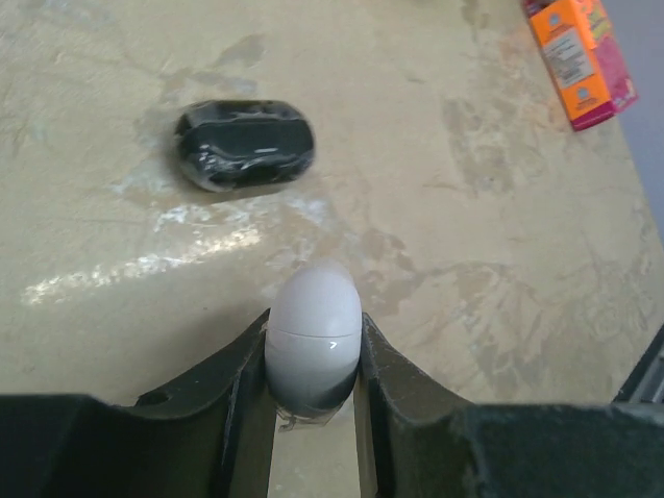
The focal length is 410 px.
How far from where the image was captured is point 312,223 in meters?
0.21

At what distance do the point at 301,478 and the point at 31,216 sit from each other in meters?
0.15

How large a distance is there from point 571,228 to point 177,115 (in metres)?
0.36

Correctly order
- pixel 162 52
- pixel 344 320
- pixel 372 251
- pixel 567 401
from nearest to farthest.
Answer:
pixel 344 320
pixel 162 52
pixel 372 251
pixel 567 401

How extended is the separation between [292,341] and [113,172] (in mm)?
115

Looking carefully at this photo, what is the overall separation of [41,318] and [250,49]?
159 mm

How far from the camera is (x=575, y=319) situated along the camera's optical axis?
1.160ft

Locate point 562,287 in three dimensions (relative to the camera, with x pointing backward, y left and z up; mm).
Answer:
(-351, -202, -33)

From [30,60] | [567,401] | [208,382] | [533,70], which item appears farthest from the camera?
[533,70]

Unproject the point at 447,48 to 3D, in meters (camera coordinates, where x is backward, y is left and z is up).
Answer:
(-0.323, -0.093, 0.161)

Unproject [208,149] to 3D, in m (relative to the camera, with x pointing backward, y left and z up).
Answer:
(-0.163, 0.049, 0.040)

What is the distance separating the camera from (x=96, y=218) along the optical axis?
0.16 m

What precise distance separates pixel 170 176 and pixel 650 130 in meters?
0.63

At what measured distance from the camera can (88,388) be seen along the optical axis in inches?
5.63

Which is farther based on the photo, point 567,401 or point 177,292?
point 567,401

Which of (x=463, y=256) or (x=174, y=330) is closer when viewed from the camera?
(x=174, y=330)

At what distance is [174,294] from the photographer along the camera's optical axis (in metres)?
0.17

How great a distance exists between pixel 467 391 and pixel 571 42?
37.2 centimetres

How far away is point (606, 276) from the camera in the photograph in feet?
1.34

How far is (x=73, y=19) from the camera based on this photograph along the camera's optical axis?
16.6cm

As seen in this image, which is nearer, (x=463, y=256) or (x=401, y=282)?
(x=401, y=282)

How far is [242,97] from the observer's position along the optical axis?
0.669 ft

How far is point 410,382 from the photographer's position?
0.08 m
